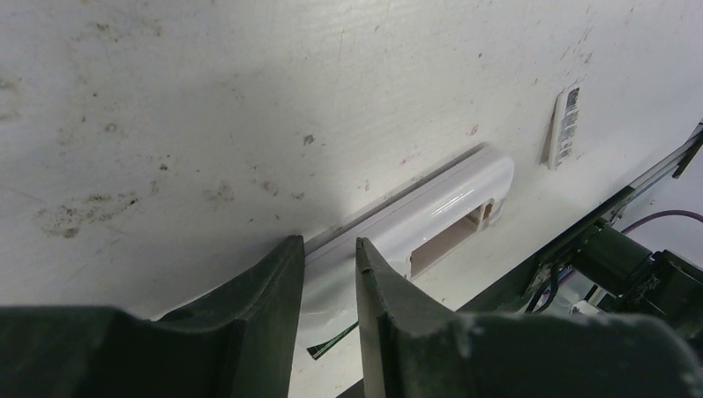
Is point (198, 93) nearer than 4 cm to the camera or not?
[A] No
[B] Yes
[A]

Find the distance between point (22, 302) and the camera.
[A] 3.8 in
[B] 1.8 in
[A]

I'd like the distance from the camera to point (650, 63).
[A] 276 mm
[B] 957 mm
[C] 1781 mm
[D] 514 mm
[A]

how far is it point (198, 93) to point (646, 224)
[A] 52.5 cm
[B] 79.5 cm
[B]

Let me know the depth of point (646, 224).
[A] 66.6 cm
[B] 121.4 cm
[A]

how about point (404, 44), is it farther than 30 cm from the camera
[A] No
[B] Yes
[A]

